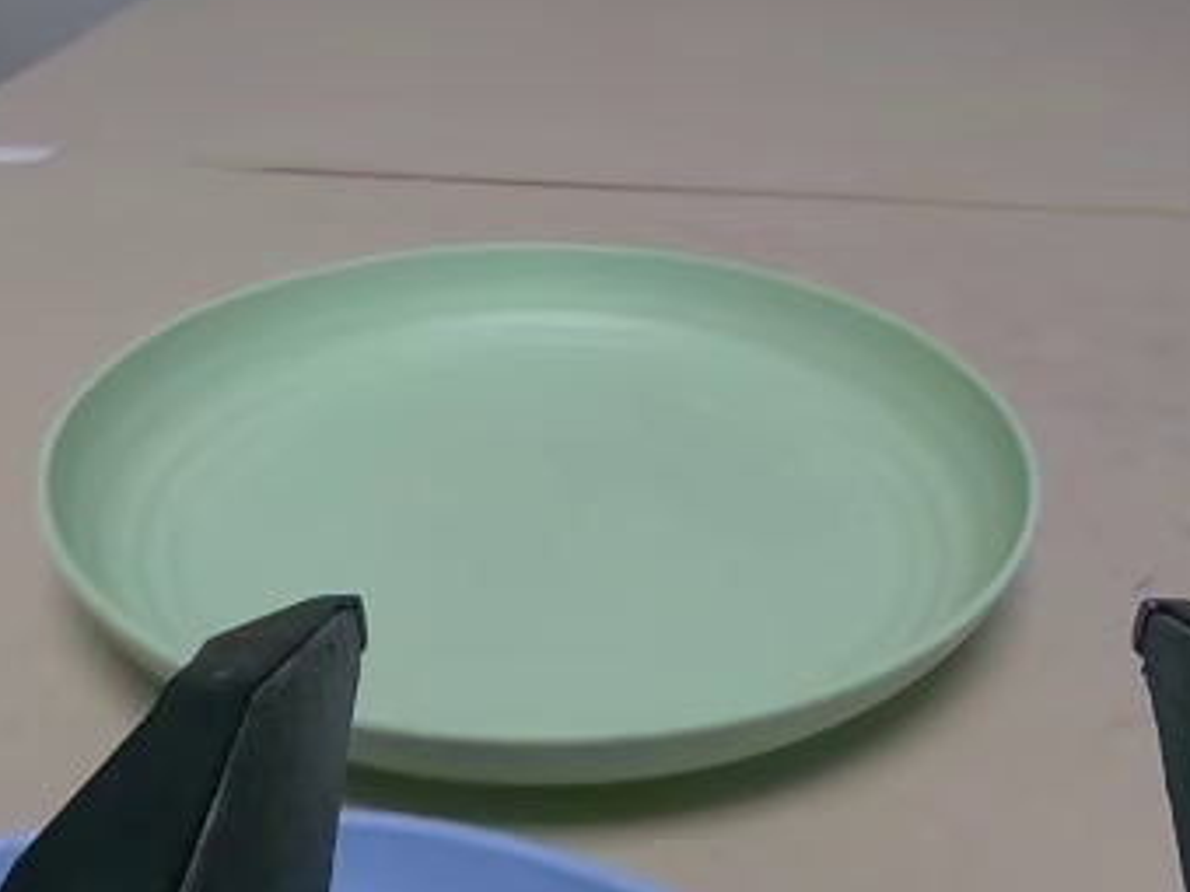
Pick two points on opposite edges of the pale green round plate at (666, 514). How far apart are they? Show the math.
Real span: about 18.1 cm
Opposite edges: (43, 514), (1034, 514)
Apparent span = 1034 - 43 = 991 px
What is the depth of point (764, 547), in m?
0.278
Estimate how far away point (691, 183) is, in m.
0.488
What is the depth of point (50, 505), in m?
0.243
